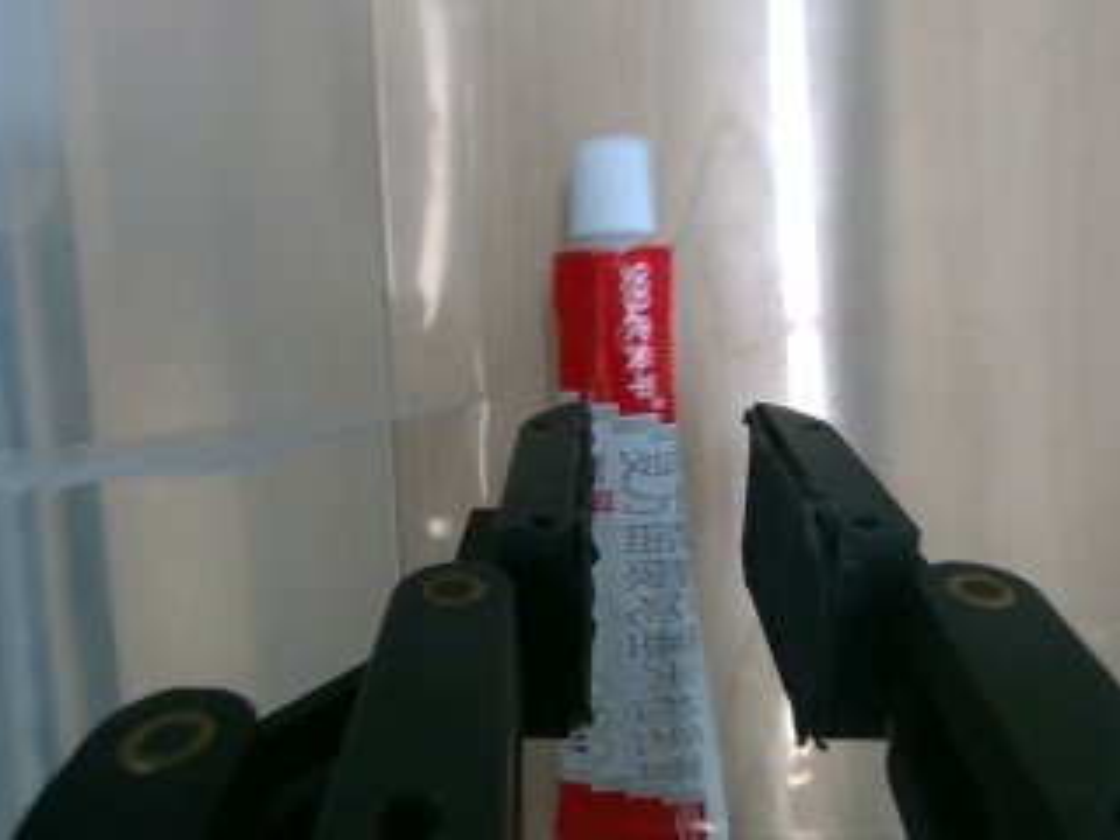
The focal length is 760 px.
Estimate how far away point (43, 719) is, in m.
0.153
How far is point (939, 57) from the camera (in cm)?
14.2
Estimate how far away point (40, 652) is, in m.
0.151
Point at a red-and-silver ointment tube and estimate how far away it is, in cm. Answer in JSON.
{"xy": [614, 785], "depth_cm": 9.6}
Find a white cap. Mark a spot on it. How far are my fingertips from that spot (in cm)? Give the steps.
Where the fingertips would meet: at (664, 463), depth ~ 11.2 cm
White cap: at (614, 208), depth ~ 10.6 cm
Ahead = object depth - fingertip depth = 10.6 - 11.2 = -0.6 cm
Right of the fingertips ~ -0.7 cm
Down from the fingertips ~ -3.6 cm
Distance = sqrt(ahead**2 + right**2 + down**2) = sqrt((-0.6)**2 + (-0.7)**2 + (-3.6)**2) = 3.7 cm
